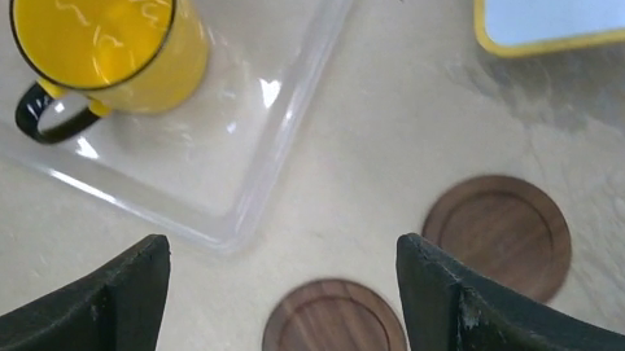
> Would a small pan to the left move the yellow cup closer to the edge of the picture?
No
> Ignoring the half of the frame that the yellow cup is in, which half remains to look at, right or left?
Right
